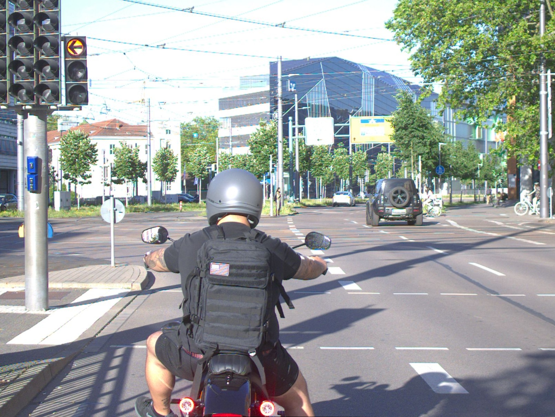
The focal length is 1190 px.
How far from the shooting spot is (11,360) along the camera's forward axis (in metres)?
9.77

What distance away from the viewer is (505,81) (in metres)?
67.7

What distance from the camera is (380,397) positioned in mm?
8747

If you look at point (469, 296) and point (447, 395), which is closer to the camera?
point (447, 395)

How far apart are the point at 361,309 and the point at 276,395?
970 cm

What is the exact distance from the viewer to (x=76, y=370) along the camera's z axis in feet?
32.3

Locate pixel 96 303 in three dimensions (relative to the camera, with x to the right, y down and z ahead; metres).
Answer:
(-2.33, 1.21, 15.28)

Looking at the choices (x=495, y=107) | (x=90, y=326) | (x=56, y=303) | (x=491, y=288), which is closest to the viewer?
(x=90, y=326)

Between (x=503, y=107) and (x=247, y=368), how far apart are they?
60.6 metres

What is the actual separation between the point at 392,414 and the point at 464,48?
6079cm

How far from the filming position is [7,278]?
19.2 metres

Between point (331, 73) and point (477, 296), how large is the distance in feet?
88.4

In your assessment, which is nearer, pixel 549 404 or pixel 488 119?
pixel 549 404

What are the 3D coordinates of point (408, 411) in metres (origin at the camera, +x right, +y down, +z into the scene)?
(0.90, 1.39, 8.23)

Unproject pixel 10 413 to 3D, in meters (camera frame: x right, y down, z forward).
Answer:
(-1.69, 1.29, 7.49)

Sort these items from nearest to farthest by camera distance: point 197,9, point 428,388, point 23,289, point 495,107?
point 428,388, point 23,289, point 197,9, point 495,107

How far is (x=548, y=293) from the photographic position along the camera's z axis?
17631mm

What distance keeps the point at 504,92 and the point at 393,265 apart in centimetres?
4431

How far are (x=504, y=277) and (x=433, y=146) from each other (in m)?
54.9

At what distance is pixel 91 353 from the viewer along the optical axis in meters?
10.8

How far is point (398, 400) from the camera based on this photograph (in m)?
8.66

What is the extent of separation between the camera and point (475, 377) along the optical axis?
9.74 meters
